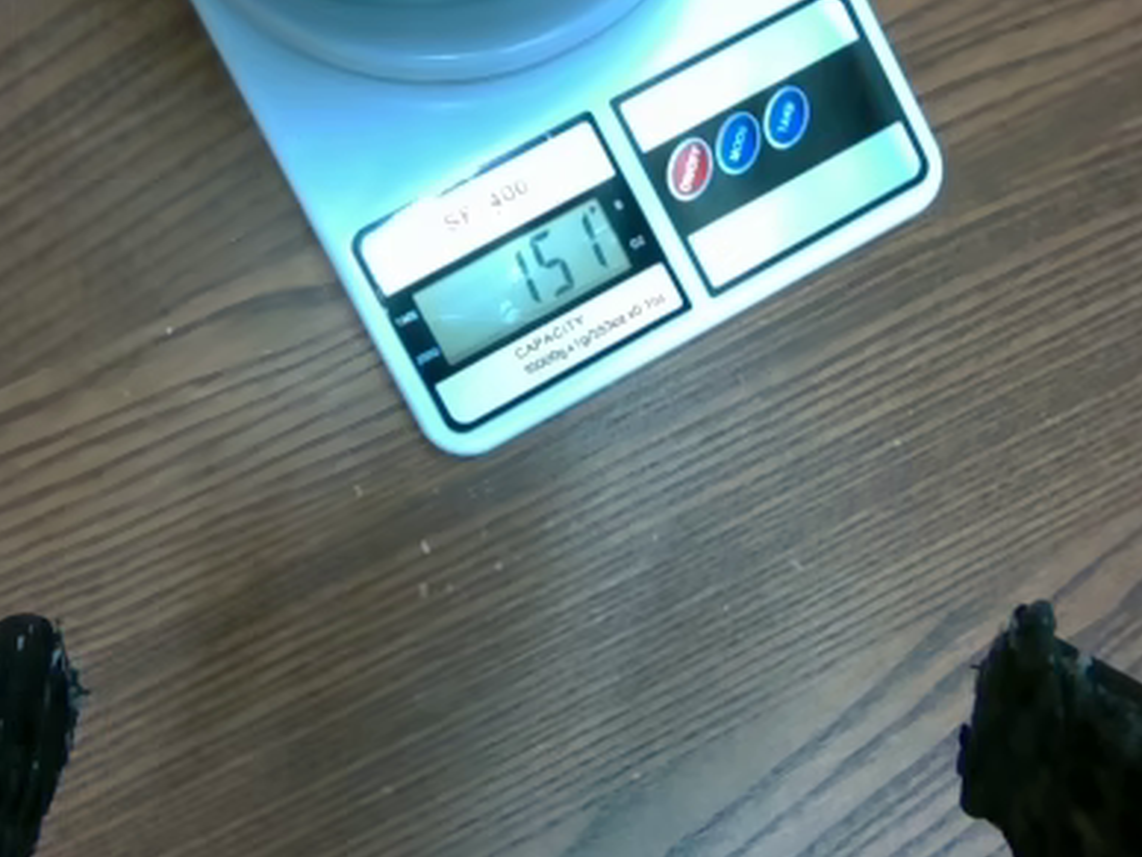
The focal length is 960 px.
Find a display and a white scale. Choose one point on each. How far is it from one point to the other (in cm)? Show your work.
Display: at (557, 260), depth ≈ 23.8 cm
White scale: at (590, 157), depth ≈ 23.7 cm
Offset across the image ≈ 2.7 cm
Depth offset = 23.8 − 23.7 = 0.1 cm
Total distance = √(offset across the image² + depth offset²) = √(2.7² + 0.1²) = 2.7 cm
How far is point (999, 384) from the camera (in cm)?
25.9
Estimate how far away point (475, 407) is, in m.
0.23
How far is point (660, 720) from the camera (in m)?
0.25
